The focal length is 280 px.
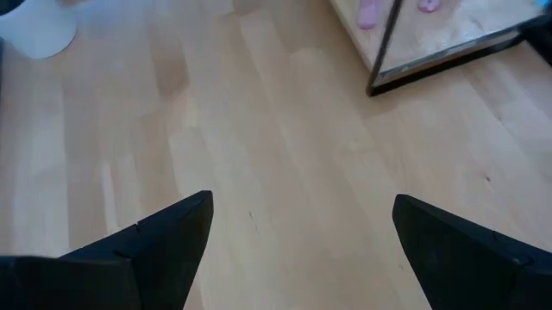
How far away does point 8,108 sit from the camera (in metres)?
0.415

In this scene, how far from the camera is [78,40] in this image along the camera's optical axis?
0.450m

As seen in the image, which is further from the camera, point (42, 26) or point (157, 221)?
point (42, 26)

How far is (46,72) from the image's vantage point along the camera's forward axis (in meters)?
0.433

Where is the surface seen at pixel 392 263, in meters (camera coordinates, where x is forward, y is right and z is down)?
(0.278, 0.114, 0.106)

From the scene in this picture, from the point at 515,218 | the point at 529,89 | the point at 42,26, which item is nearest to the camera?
the point at 515,218

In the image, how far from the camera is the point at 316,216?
30.4 centimetres

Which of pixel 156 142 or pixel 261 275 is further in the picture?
pixel 156 142

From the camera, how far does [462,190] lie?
0.966 ft

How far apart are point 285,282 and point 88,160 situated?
0.297 m

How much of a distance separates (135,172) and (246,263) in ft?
0.597

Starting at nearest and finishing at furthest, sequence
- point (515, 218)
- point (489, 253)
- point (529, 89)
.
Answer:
point (489, 253), point (515, 218), point (529, 89)

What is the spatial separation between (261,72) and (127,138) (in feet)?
0.659

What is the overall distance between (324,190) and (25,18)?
47.7 cm

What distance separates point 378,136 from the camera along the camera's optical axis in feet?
1.077

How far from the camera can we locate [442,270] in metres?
0.079

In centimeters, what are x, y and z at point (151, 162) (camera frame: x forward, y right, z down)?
(35.3, -16.1, 0.6)

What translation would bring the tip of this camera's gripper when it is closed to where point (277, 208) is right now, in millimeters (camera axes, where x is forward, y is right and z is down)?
(203, -11, 38)

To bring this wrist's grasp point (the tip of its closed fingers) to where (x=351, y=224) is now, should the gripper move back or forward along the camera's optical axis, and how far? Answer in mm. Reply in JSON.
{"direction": "forward", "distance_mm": 187}

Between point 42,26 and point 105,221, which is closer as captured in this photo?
point 105,221

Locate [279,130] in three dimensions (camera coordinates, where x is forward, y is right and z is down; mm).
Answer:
(347, 2, -34)

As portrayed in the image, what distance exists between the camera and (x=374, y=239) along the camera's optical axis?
0.945 ft

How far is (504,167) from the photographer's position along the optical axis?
298mm

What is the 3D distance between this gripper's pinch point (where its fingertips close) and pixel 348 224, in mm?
205

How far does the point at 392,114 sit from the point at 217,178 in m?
0.223

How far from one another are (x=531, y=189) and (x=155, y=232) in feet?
1.199

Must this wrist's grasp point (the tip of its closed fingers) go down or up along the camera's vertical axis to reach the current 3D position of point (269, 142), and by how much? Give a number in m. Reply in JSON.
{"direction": "up", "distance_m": 0.038}
